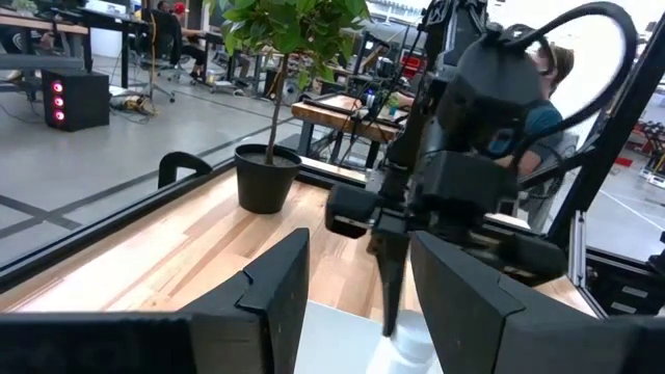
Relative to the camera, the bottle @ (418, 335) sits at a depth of 25 centimetres.
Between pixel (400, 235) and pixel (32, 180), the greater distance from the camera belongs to pixel (32, 180).
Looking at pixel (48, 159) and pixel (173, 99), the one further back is pixel (173, 99).
